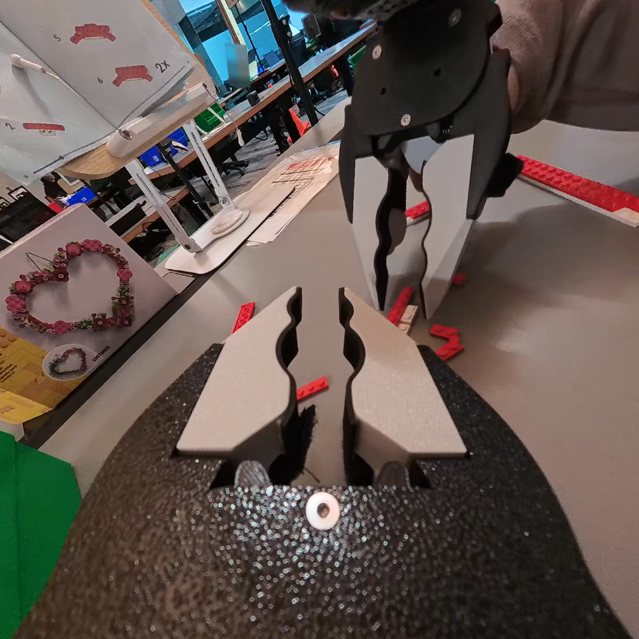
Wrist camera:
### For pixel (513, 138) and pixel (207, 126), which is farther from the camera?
I'd go with pixel (207, 126).

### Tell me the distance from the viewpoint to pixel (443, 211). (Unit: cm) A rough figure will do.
Pixel (443, 211) sits about 15 cm away.

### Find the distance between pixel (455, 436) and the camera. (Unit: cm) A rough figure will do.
Looks like 7 cm.

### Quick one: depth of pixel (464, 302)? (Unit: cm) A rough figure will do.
I'd estimate 19 cm.

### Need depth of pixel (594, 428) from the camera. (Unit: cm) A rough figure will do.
About 12 cm from the camera.

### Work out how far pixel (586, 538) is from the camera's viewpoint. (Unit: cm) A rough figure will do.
Depth: 10 cm.

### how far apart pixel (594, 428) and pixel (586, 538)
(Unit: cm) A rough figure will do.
That's roughly 4 cm.

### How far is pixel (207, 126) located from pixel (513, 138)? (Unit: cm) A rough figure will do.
206 cm

